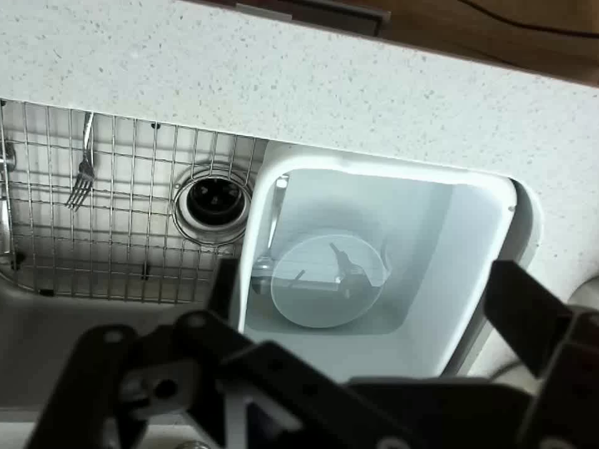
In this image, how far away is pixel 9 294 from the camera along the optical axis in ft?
2.297

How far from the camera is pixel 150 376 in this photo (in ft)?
0.354

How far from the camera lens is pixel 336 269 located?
75.4cm

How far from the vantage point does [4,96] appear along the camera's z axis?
361mm

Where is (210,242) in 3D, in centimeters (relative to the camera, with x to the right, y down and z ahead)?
(-14.5, 2.9, 73.7)

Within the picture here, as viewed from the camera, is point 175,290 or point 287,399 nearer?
point 287,399

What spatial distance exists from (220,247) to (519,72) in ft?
1.613

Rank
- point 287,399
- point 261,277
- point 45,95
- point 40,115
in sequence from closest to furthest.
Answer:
point 287,399 < point 45,95 < point 40,115 < point 261,277

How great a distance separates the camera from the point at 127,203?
67.6 centimetres

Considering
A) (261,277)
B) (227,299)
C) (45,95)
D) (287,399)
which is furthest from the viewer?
(261,277)

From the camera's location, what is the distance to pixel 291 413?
79 millimetres

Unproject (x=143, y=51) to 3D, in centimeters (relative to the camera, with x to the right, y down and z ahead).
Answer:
(-12.6, -14.0, 36.3)

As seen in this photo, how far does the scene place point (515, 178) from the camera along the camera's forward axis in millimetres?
494

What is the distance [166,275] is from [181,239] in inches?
3.03

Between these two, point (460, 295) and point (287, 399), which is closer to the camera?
point (287, 399)

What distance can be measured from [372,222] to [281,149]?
0.946ft

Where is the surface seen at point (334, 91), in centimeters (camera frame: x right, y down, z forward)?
(3.0, -11.8, 40.8)

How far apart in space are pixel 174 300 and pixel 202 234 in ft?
0.464

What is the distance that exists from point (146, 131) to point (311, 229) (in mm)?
281

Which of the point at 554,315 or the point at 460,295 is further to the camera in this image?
the point at 460,295

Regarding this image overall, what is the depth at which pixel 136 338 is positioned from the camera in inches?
4.18

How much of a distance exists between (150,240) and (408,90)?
0.470 m

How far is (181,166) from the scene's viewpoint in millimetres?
665
